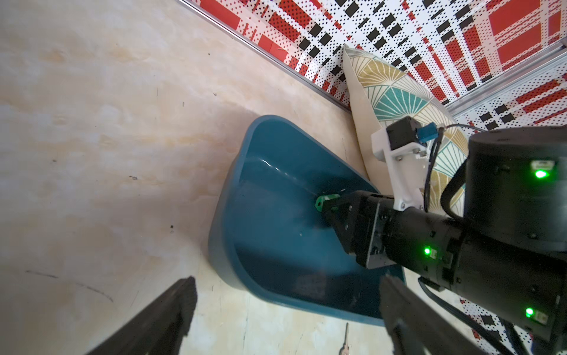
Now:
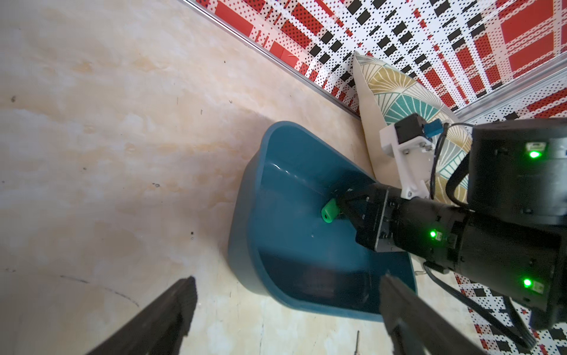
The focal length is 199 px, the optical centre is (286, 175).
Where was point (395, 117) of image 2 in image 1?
[385, 110]
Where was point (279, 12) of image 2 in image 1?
[266, 5]
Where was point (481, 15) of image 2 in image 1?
[469, 7]
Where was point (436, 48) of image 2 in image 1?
[425, 40]
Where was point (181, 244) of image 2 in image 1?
[160, 238]
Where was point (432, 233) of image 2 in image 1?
moved
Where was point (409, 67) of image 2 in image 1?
[399, 61]
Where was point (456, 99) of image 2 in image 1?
[447, 93]
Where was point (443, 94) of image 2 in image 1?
[433, 87]
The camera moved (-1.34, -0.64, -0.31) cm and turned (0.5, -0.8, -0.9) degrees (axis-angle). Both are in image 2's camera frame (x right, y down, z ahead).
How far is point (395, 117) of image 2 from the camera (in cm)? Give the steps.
Same point in image 1: (385, 110)
Lens distortion: small
Corrected for the turn = (385, 110) rotated by (-0.5, 0.8, 0.9) degrees = (389, 113)
Shift in x = 389 − 395 = -6 px, too small to triangulate
Estimated depth ≈ 37.5 cm
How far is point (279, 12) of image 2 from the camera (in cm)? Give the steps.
Same point in image 1: (266, 5)
Lens distortion: small, but non-square pixels can throw off triangulation
Estimated depth ≈ 37.1 cm
